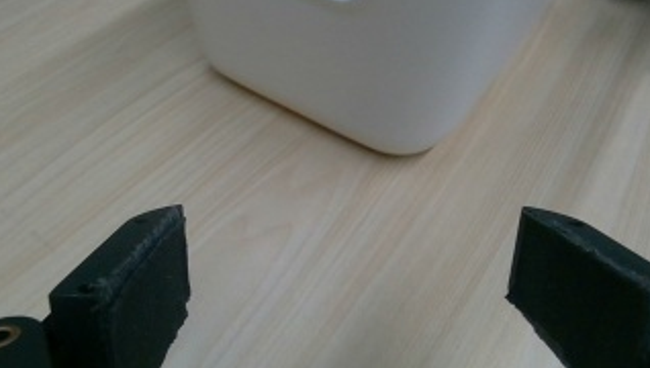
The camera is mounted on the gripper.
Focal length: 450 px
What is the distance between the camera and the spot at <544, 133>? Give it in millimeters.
About 266 mm from the camera.
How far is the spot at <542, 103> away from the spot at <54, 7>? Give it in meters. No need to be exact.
Just about 0.36 m.
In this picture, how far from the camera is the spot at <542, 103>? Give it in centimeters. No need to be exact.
Roughly 28 cm.
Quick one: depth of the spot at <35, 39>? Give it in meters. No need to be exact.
Looks like 0.31 m.
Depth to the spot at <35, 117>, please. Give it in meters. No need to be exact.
About 0.26 m from the camera.
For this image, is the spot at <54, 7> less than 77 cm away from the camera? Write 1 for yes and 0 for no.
1
